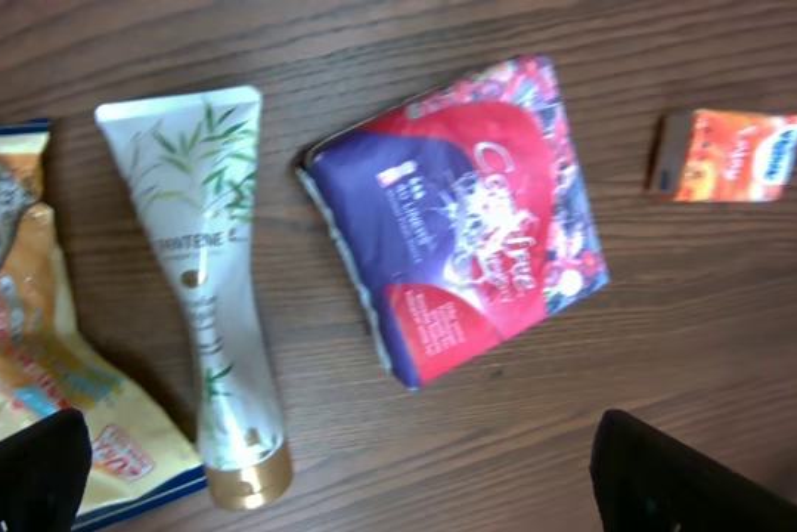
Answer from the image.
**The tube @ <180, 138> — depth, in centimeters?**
The tube @ <180, 138> sits about 22.0 centimeters away.

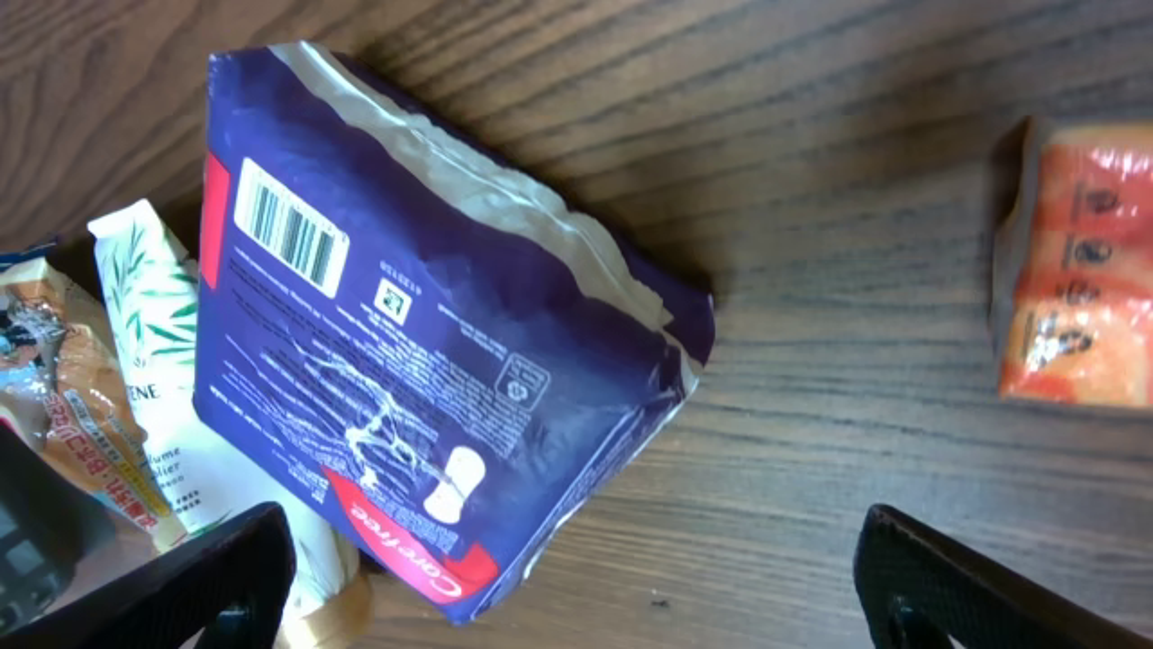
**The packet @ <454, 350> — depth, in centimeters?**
The packet @ <454, 350> sits about 12.7 centimeters away.

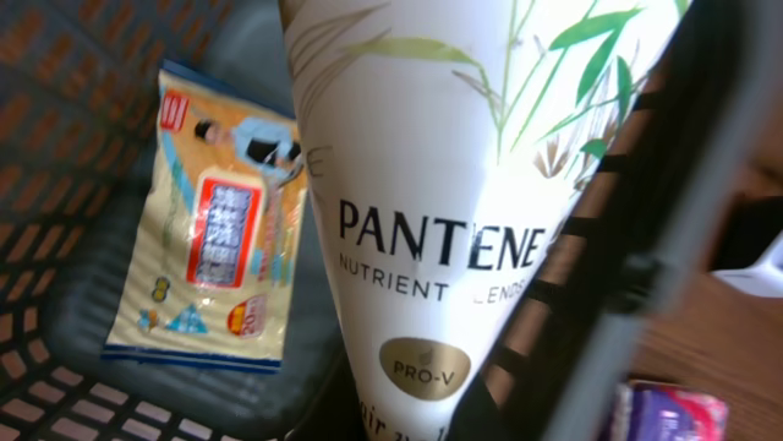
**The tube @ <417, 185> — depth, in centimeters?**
The tube @ <417, 185> sits about 5.4 centimeters away.

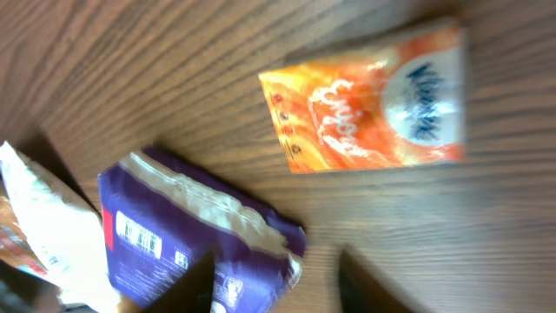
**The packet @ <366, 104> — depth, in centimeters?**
The packet @ <366, 104> sits about 10.9 centimeters away.

